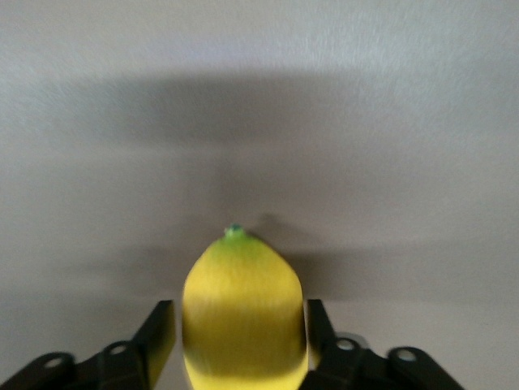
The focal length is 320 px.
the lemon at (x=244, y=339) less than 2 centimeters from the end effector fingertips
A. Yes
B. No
B
